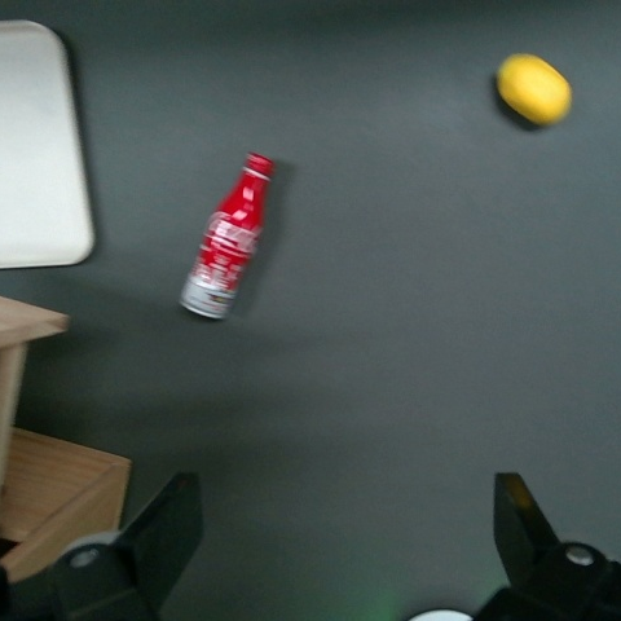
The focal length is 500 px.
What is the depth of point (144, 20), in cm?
54.9
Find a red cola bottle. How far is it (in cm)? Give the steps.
Position in the image: (233, 227)
Endpoints: (202, 315), (260, 156)
Apparent span = √((260 − 202)² + (315 − 156)²) = 169 px
Real span ≈ 18.8 cm
Distance = focal length × real span / apparent span = 500 × 18.8 / 169 = 55.6 cm
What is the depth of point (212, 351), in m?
0.615
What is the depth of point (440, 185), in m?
0.573
